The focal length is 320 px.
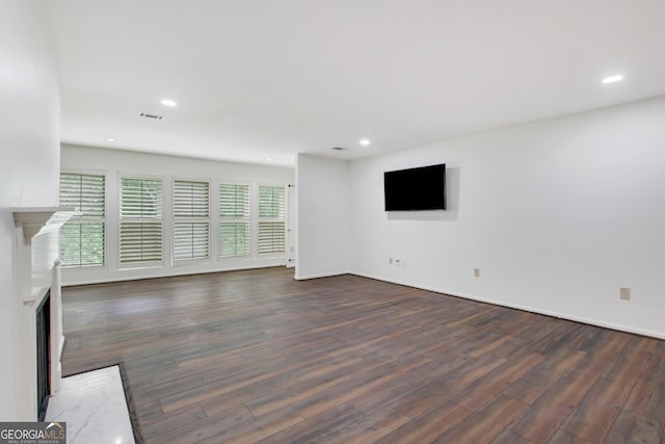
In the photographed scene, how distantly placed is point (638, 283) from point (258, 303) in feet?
14.6

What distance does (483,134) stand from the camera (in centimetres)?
461

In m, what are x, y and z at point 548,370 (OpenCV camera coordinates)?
(1.72, 1.18, 2.55)

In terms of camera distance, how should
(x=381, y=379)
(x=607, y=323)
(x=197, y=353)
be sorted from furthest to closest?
(x=607, y=323)
(x=197, y=353)
(x=381, y=379)

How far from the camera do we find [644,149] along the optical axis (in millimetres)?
3312

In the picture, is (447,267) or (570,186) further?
(447,267)

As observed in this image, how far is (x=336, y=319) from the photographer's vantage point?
3.82 meters

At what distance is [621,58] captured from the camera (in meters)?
2.49

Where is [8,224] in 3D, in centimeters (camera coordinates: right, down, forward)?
(-105, 1, 104)

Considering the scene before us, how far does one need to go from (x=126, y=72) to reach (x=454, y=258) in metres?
4.69

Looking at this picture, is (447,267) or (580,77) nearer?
(580,77)

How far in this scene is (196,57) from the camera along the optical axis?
98.3 inches

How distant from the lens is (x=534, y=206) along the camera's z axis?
4098 millimetres

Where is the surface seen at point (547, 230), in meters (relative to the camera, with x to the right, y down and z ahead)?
(2.67, 0.10, 3.99)

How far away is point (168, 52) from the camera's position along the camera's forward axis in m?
2.42

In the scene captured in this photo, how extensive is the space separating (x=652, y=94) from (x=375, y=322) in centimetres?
366

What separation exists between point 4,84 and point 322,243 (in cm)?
568

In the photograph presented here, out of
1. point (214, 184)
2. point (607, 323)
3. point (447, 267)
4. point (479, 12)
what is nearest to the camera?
point (479, 12)

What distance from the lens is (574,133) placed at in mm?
3777

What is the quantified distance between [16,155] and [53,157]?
5.57 feet

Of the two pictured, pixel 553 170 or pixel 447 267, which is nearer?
pixel 553 170

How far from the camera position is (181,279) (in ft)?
20.6

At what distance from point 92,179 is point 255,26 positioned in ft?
17.7
